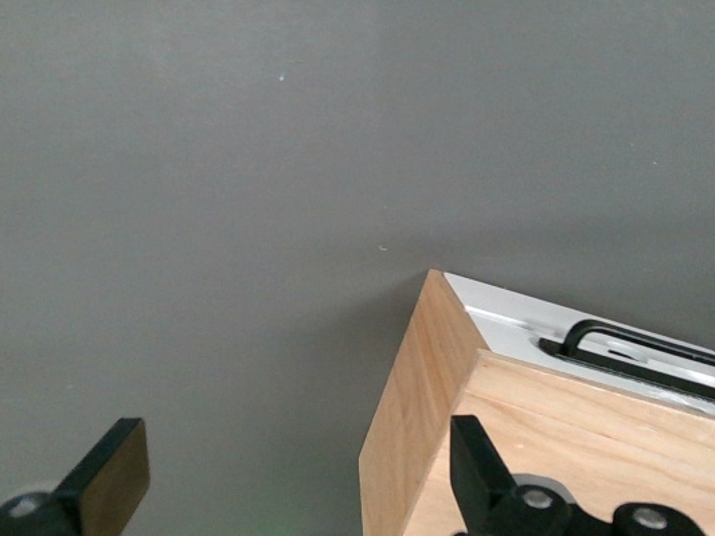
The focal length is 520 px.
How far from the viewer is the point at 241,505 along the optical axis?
662mm

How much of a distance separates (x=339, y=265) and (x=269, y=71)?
0.21m

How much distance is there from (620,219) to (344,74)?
0.33 metres

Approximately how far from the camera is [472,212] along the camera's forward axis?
560 mm

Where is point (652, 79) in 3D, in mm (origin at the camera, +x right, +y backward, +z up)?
(295, -527, 189)

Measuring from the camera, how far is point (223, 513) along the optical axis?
66.6 centimetres

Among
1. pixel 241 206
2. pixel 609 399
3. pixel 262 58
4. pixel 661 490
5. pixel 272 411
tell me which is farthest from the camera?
pixel 272 411

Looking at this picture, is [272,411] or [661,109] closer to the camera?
[661,109]

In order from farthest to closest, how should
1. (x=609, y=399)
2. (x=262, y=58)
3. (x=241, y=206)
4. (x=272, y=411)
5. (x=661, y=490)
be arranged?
(x=272, y=411) > (x=241, y=206) > (x=262, y=58) > (x=661, y=490) > (x=609, y=399)

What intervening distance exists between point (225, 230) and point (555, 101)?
36.7 cm

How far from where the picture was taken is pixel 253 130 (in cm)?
52.7

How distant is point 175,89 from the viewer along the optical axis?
51.2cm

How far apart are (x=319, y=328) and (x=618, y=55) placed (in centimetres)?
41.8

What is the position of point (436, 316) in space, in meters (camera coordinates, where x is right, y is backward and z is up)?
(0.075, -0.509, -0.046)

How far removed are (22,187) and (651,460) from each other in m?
0.64

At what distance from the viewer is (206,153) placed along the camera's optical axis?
532 mm

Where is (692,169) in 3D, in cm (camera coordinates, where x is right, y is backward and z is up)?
(35.0, -55.4, 10.3)

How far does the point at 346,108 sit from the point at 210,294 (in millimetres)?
251

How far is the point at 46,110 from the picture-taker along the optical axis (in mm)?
513

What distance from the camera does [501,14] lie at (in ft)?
1.65

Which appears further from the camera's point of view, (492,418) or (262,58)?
(262,58)

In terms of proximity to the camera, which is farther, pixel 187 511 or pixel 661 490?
pixel 187 511

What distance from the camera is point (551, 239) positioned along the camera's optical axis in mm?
571
